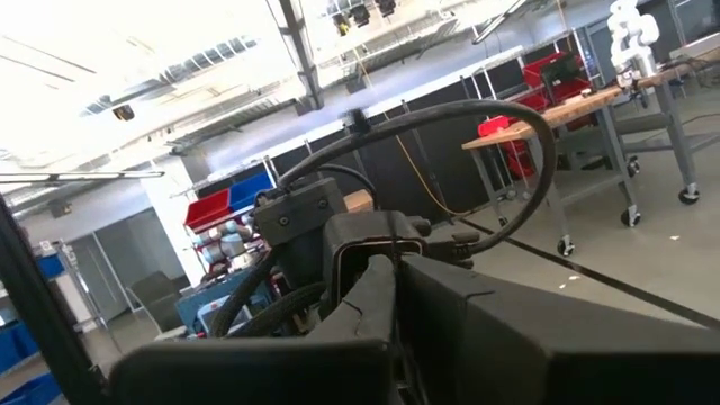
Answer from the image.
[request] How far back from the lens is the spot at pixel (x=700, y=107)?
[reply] 352.6 centimeters
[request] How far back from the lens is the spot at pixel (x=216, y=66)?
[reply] 376.6 centimeters
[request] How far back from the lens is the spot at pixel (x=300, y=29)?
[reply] 277.3 centimeters
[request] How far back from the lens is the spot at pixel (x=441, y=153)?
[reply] 445.4 centimeters
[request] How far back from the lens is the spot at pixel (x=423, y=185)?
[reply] 446.0 centimeters
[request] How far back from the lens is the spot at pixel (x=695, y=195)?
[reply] 265.1 centimeters
